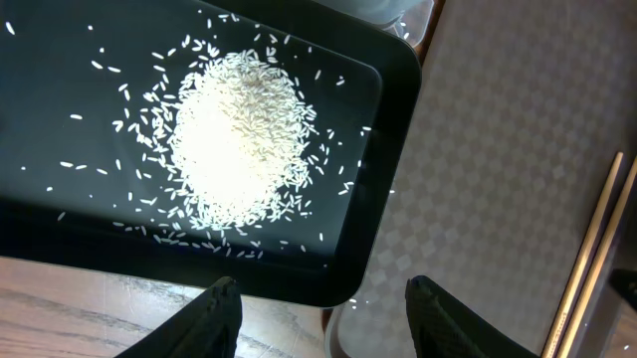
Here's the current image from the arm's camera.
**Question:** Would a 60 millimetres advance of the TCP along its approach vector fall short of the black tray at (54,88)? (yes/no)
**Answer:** Yes.

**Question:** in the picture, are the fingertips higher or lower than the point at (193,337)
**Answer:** Higher.

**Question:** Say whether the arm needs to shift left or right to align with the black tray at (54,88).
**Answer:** Left.

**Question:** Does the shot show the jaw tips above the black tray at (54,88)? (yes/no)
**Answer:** No.

